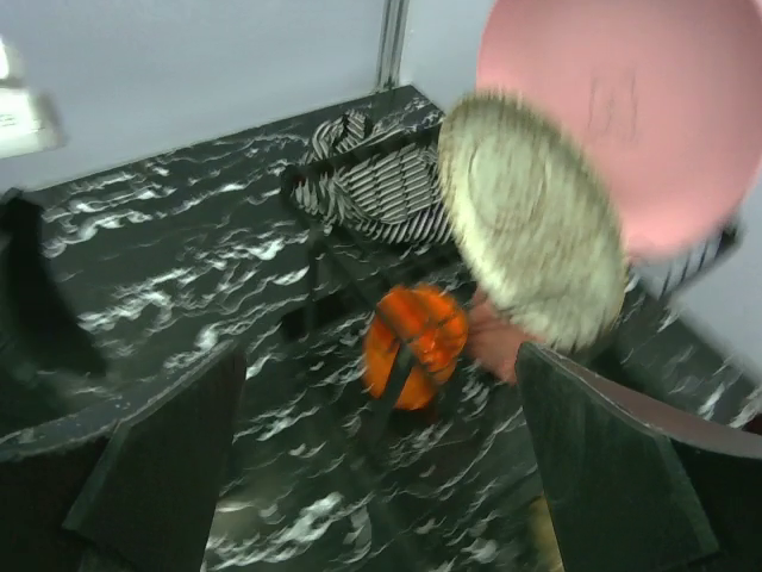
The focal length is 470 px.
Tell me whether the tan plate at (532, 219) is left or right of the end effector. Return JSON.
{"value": "right"}

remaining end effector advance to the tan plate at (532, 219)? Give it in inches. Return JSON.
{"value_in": 6}

